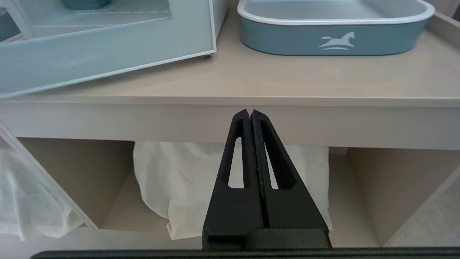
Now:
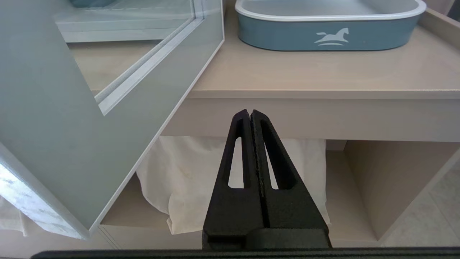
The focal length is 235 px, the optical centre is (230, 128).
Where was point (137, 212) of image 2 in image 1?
[136, 216]
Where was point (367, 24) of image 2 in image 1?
[374, 28]
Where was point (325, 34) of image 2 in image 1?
[330, 38]
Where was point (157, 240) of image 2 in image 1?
[156, 244]
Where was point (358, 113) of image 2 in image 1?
[364, 120]
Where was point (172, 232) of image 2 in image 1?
[172, 237]
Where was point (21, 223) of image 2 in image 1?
[19, 227]
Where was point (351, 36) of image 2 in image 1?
[357, 41]
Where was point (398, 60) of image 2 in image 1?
[405, 65]
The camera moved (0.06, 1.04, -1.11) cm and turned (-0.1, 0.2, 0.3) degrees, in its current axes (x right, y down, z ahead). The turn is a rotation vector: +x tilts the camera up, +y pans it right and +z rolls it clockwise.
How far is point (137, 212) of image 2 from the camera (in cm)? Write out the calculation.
Same point in image 1: (136, 216)
Lens distortion: small
Without the rotation = (136, 216) rotated by (0.1, -0.2, -0.3) degrees = (136, 216)
Disparity in y = 216 - 212 = 4 px, too small to triangulate
Estimated depth ≈ 73.7 cm
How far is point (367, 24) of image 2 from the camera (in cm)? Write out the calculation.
Same point in image 1: (374, 28)
Lens distortion: small
Without the rotation = (374, 28) rotated by (0.1, -0.2, -0.3) degrees = (372, 27)
Disparity in x = 372 - 367 = 5 px, too small to triangulate
Estimated depth ≈ 38.5 cm
